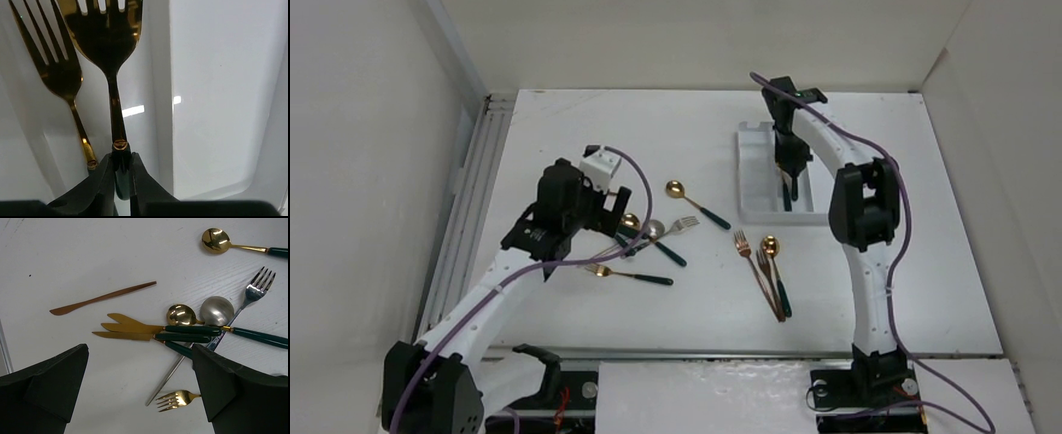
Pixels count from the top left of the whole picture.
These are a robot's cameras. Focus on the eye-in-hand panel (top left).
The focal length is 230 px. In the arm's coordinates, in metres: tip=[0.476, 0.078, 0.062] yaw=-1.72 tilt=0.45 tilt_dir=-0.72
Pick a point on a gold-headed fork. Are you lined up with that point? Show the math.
Gold-headed fork: pixel (106, 27)
Going straight down, the gripper lands at: (123, 158)
Gap right in the picture ≈ -0.007 m
Gap up in the picture ≈ 0.078 m
Picture right, in the arm's axes = (cos(yaw), sin(yaw)) = (cos(-1.72), sin(-1.72)) = (-0.149, -0.989)
Picture up, in the arm's axes = (-sin(yaw), cos(yaw)) = (0.989, -0.149)
Move = gap right * picture right + gap up * picture up = -0.007 * (-0.149, -0.989) + 0.078 * (0.989, -0.149) = (0.078, -0.005) m
Goal = tip + move = (0.476, 0.078) + (0.078, -0.005) = (0.554, 0.073) m
Distance to move = sqrt(0.078^2 + (-0.005)^2) = 0.078 m
Lined up (within 0.02 m)? 0.078 >= 0.02, so no
